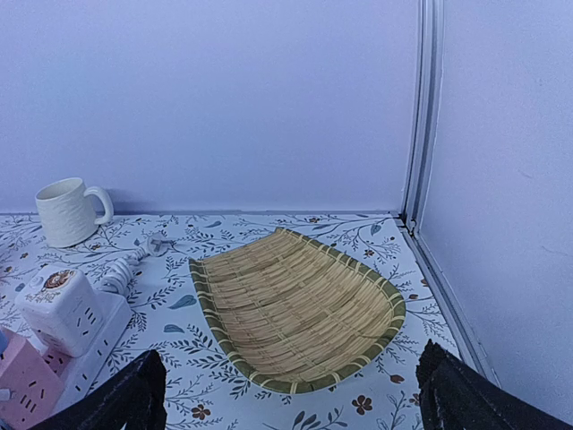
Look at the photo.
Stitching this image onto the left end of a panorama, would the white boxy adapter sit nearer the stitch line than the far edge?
No.

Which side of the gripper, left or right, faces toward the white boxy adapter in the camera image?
Left.

